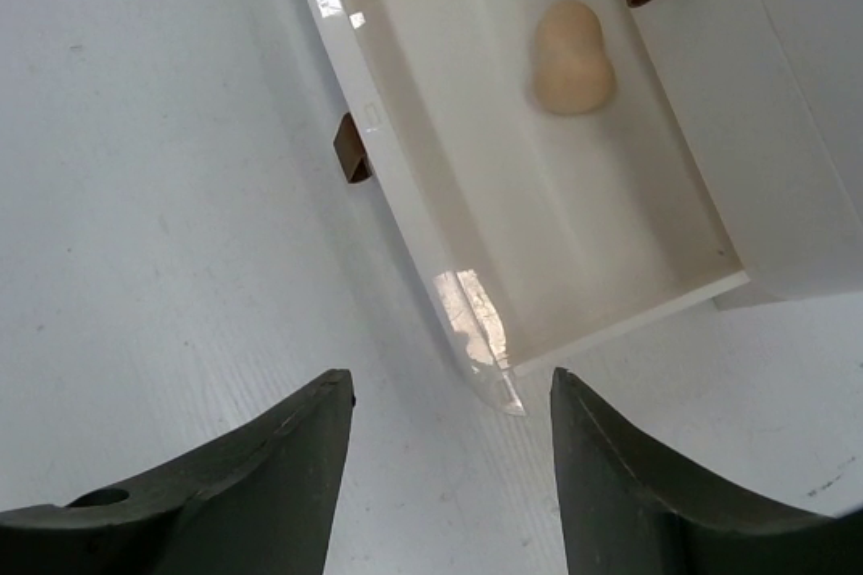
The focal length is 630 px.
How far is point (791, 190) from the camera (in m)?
0.211
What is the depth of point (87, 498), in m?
0.077
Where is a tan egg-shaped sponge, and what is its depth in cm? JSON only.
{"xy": [575, 74], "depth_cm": 29.1}
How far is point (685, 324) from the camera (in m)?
0.332
